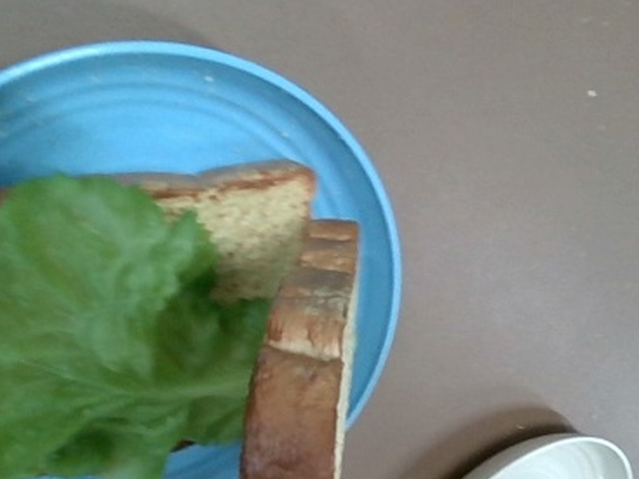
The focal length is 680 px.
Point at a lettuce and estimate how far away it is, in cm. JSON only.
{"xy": [54, 340], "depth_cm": 19.2}
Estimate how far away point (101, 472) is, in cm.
22.9
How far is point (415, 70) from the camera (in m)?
0.271
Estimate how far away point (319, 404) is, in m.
0.123
